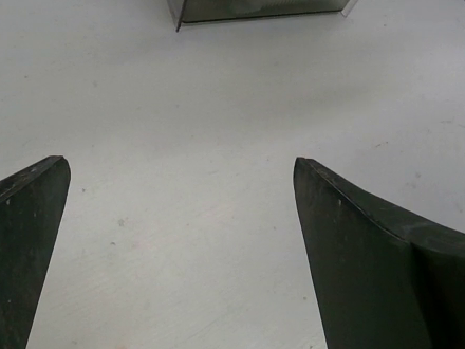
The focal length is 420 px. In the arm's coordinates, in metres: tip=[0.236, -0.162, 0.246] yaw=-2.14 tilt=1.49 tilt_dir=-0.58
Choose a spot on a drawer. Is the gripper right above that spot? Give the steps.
Drawer: pixel (240, 4)
Going straight down, the gripper lands at: (124, 298)
Offset right in the image ≈ 0.101 m
Offset up in the image ≈ 0.329 m
Image right, in the arm's axes = (cos(yaw), sin(yaw)) = (cos(-2.14), sin(-2.14)) = (-0.539, -0.842)
Image up, in the arm's axes = (-sin(yaw), cos(yaw)) = (0.842, -0.539)
Move = offset right × image right + offset up × image up = 0.101 × (-0.539, -0.842) + 0.329 × (0.842, -0.539) = (0.223, -0.262) m
New position = tip + move = (0.236, -0.162) + (0.223, -0.262) = (0.459, -0.424) m
Length of the move = √(0.223² + (-0.262)²) = 0.344 m
Lined up (within 0.02 m)? 0.344 ≥ 0.02, so no
